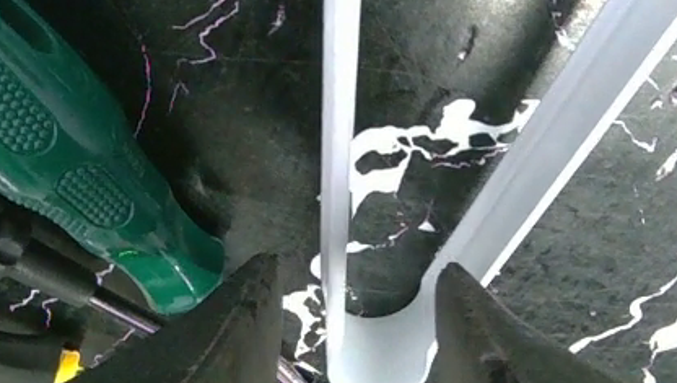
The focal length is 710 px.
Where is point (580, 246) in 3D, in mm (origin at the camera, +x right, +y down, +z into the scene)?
(60, 14, 172)

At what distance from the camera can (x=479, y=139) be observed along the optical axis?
15.0 cm

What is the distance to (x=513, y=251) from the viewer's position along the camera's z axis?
0.158 m

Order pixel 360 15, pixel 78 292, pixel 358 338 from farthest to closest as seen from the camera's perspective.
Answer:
pixel 358 338 > pixel 78 292 > pixel 360 15

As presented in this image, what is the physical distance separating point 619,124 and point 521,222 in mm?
29

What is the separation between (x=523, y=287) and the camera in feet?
0.596

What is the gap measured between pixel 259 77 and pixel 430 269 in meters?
0.065

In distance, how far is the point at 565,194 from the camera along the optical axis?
0.528 ft

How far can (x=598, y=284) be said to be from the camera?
0.181m

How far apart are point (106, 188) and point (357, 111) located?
5.1 cm

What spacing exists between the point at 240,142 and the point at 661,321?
4.95 inches

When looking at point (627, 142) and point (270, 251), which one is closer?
point (627, 142)

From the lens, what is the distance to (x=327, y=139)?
141mm

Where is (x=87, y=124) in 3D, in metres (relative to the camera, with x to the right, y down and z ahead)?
(-0.044, -0.012, 0.126)

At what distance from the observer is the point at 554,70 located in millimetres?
139

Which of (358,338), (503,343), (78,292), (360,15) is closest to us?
(503,343)

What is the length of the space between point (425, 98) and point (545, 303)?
0.075 m

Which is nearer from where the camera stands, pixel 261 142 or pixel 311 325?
pixel 261 142

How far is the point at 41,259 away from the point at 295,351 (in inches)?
2.89

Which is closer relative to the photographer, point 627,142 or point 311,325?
point 627,142

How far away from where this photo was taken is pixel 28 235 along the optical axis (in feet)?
0.520

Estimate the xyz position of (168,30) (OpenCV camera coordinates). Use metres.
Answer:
(-0.032, -0.031, 0.135)

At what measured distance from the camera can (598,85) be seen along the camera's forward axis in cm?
12.6
